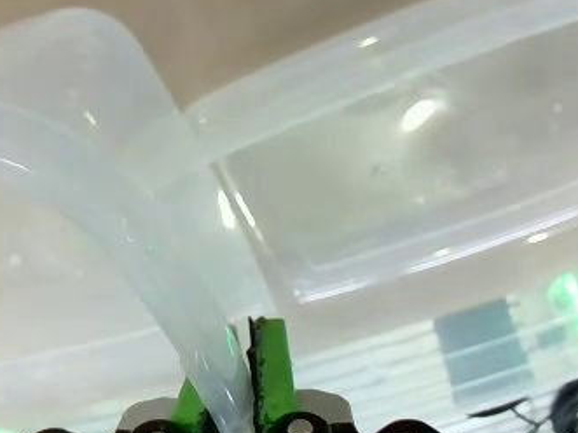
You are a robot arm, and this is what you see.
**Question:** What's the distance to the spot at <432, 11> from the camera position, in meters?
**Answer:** Around 0.303 meters.

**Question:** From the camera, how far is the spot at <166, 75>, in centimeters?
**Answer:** Around 31.2 centimeters.

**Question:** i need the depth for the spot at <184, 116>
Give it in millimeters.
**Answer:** Around 322 millimeters.

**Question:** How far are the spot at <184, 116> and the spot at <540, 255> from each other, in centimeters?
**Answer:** Around 25.2 centimeters.

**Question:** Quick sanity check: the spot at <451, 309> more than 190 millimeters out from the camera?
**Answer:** Yes.

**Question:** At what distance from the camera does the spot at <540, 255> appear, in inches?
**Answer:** Around 16.0 inches.

